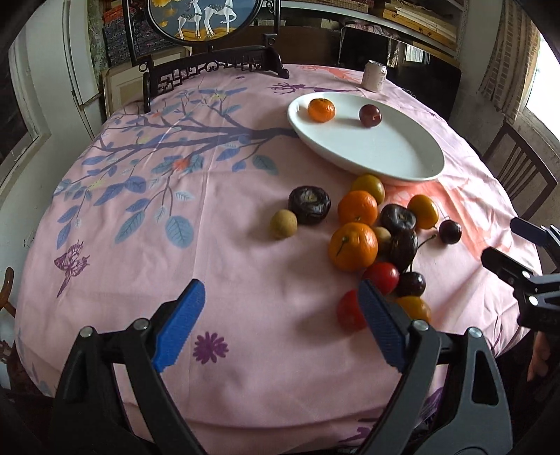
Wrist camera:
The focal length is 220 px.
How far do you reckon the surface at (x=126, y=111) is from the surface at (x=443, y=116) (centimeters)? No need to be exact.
184 cm
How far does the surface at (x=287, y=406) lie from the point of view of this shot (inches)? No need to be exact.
4 in
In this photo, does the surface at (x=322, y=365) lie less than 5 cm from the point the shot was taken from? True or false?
false
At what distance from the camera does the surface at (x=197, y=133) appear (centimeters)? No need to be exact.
30 cm
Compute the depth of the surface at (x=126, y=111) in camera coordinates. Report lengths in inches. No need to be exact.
15 in
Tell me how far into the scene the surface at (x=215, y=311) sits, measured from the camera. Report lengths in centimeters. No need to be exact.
15 cm
